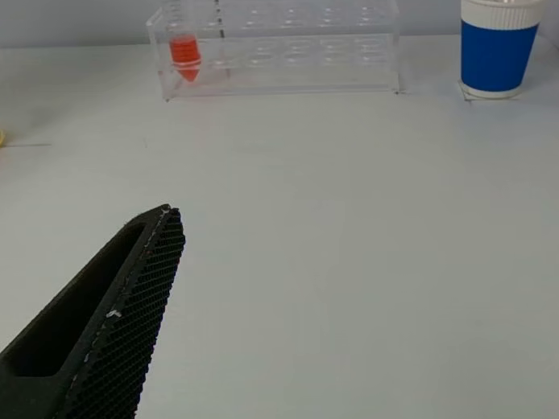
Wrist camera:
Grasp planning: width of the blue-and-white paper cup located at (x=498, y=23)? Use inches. 2.5
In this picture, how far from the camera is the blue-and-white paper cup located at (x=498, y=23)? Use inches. 17.7
